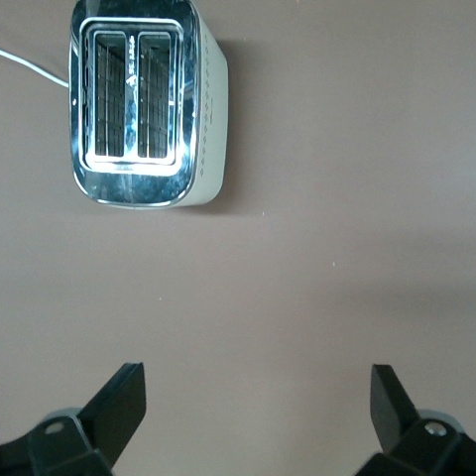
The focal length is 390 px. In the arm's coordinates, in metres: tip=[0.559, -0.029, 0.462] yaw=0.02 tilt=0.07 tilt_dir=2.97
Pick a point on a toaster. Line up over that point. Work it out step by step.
Toaster: at (150, 68)
Where the gripper would land: (296, 258)
Error right in the image: about -0.170 m
Error up in the image: about 0.254 m
Image right, in the arm's axes = (cos(yaw), sin(yaw)) = (cos(0.02), sin(0.02)) = (1.000, 0.020)
Image up, in the arm's axes = (-sin(yaw), cos(yaw)) = (-0.020, 1.000)
Move = error right * image right + error up * image up = -0.170 * (1.000, 0.020) + 0.254 * (-0.020, 1.000) = (-0.175, 0.251) m
Goal = tip + move = (0.559, -0.029) + (-0.175, 0.251) = (0.384, 0.222) m
Distance to move = sqrt((-0.175)^2 + 0.251^2) = 0.306 m
Already lined up (within 0.02 m)? 0.306 >= 0.02, so no
